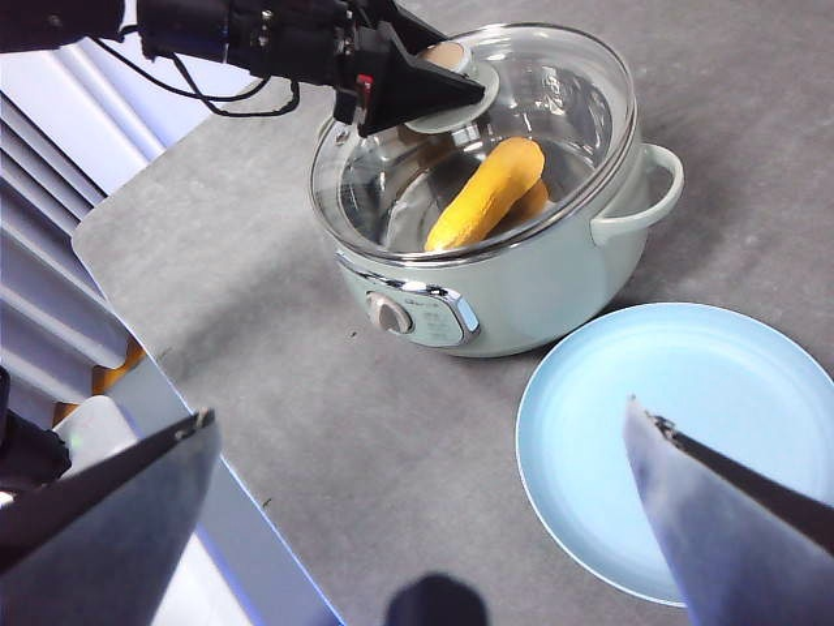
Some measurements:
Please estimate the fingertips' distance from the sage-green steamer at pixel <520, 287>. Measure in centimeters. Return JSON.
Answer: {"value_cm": 25.9}
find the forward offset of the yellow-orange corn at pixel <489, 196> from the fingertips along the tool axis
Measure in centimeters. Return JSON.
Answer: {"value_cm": 34.6}
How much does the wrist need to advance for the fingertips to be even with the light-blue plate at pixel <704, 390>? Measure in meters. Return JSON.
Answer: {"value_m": 0.238}
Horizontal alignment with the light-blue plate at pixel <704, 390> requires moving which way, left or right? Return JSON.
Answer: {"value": "right"}
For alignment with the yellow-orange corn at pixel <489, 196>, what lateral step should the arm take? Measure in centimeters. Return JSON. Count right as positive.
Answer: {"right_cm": 4.9}
